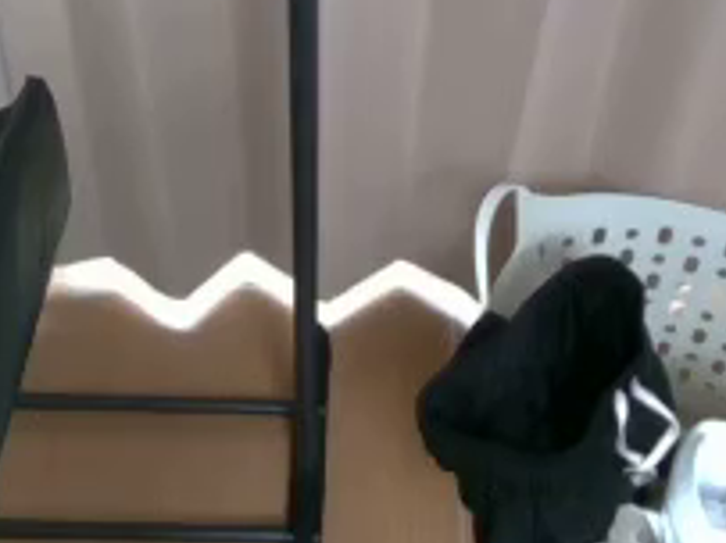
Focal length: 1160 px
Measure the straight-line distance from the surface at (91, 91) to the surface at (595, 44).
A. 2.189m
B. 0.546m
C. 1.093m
B. 0.546m
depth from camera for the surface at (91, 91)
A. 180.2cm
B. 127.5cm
B. 127.5cm
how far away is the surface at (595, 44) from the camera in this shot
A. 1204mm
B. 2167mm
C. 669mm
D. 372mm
A. 1204mm
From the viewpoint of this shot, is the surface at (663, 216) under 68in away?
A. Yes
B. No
A. Yes
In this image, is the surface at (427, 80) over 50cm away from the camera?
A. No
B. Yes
B. Yes
